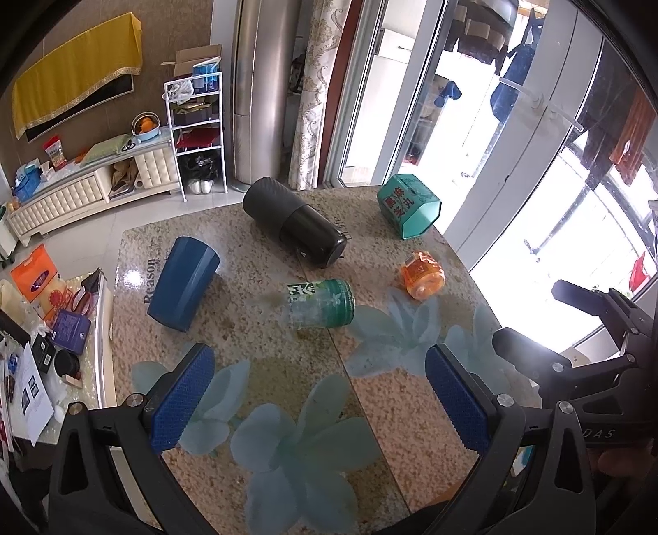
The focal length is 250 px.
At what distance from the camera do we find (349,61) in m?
1.076

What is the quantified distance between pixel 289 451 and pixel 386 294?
0.905 feet

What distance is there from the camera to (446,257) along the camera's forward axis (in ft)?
1.568

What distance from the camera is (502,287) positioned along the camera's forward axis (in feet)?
2.425

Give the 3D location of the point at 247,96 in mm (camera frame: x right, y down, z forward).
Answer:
(-444, -1025, 1144)

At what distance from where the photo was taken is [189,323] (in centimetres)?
30.3

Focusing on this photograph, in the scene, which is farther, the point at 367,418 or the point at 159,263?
the point at 159,263

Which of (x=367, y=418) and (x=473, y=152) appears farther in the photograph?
(x=473, y=152)

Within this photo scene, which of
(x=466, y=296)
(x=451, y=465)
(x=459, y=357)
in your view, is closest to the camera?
(x=451, y=465)

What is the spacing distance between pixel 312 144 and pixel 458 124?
1.108 metres

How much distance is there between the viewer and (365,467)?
0.242m

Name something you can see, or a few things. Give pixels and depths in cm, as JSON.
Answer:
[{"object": "orange jar", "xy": [424, 275], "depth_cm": 35.9}, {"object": "green label", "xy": [323, 303], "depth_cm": 30.2}, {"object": "black flask", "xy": [294, 222], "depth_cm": 36.8}, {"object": "blue cup", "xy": [183, 284], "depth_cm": 29.0}, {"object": "teal hexagonal cup", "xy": [407, 206], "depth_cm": 42.5}, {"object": "flower-patterned table", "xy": [288, 412], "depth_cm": 27.4}]

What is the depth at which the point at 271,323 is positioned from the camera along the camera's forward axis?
34.0 centimetres

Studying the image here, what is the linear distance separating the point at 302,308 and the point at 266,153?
4.910ft

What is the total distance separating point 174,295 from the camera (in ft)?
0.923

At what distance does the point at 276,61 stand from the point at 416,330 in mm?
1481

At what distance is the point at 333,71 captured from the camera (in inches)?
43.99

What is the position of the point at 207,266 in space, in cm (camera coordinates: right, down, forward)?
(-16.0, -1.0, 31.9)
